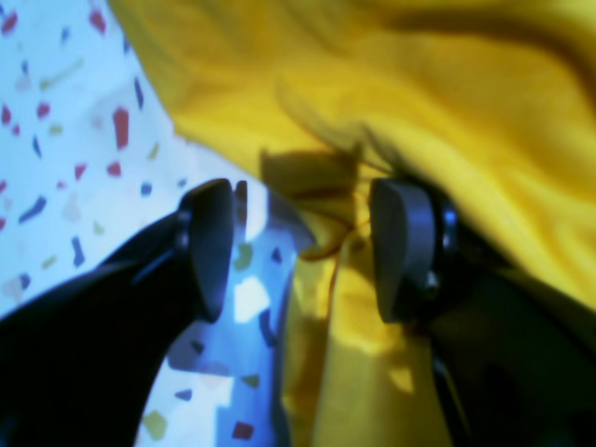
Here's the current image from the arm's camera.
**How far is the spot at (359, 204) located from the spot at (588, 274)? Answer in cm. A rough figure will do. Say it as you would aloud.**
seven centimetres

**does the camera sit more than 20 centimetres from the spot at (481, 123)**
no

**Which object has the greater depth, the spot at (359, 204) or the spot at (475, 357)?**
the spot at (359, 204)

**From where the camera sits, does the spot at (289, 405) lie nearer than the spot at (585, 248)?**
no

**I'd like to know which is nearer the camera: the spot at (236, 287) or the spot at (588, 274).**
the spot at (588, 274)

